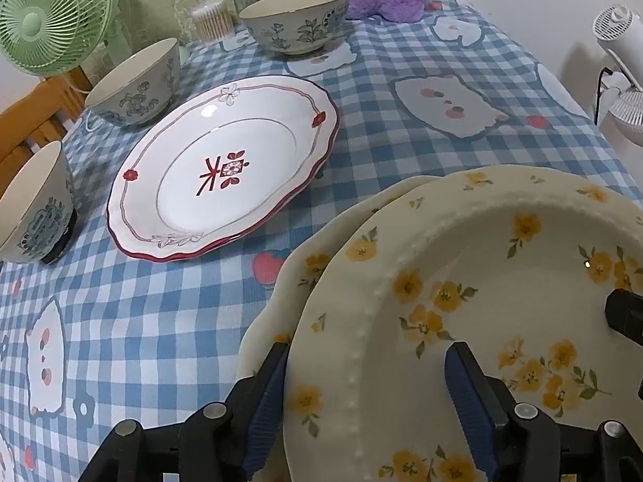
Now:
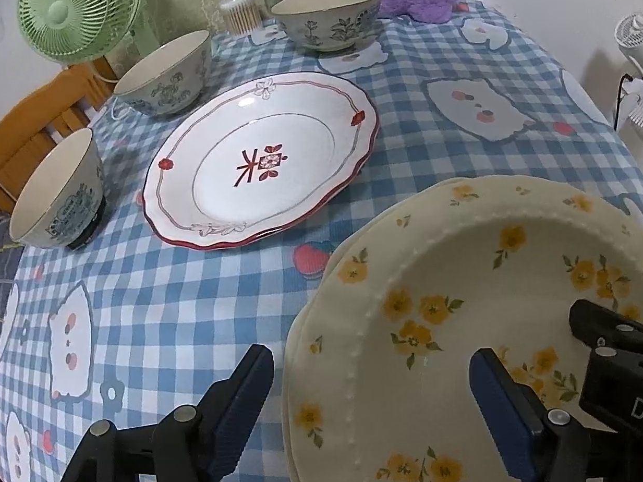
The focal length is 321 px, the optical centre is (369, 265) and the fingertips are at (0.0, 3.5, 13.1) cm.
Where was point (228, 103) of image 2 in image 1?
[193, 111]
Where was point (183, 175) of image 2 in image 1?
[147, 186]
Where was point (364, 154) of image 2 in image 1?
[321, 157]
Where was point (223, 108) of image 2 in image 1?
[187, 116]
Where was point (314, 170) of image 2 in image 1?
[274, 175]
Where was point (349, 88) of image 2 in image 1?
[312, 89]
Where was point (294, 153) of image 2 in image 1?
[256, 159]
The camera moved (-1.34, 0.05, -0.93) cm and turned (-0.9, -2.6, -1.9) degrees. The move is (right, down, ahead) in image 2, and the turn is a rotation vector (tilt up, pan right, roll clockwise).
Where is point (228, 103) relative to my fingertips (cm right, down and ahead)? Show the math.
Match in image 1: (193, 111)
Lens distortion: too large to triangulate
Depth by eye ≈ 23.5 cm
Right of the camera ≈ -12.3 cm
Down from the camera ≈ -14.1 cm
From the fingertips = (right, down, depth) - fingertips = (-12.3, -14.1, 23.5) - (0.0, 3.5, 13.1) = (-12.3, -17.6, 10.4) cm
Between the fingers? no
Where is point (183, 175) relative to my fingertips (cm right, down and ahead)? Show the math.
Match in image 1: (147, 186)
Lens distortion: too large to triangulate
Depth by eye ≈ 21.3 cm
Right of the camera ≈ -14.5 cm
Down from the camera ≈ -7.0 cm
From the fingertips = (right, down, depth) - fingertips = (-14.5, -7.0, 21.3) - (0.0, 3.5, 13.1) = (-14.5, -10.5, 8.2) cm
Between the fingers? no
